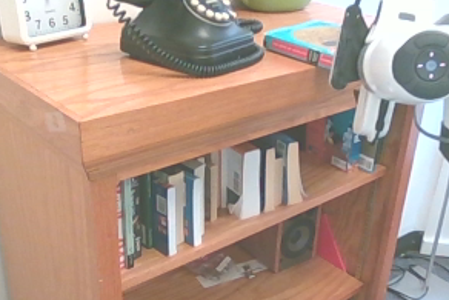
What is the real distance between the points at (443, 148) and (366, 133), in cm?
13.5
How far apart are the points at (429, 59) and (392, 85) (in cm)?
4.6
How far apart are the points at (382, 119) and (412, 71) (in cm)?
16.9
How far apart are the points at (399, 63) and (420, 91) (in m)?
0.036
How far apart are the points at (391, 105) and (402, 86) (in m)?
0.168
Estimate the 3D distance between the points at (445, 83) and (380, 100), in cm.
17.1
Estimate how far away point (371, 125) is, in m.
0.805
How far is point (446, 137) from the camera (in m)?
0.695
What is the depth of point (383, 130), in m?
0.807
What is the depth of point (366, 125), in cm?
80.6
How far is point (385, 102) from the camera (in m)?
0.780
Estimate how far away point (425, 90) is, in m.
0.622
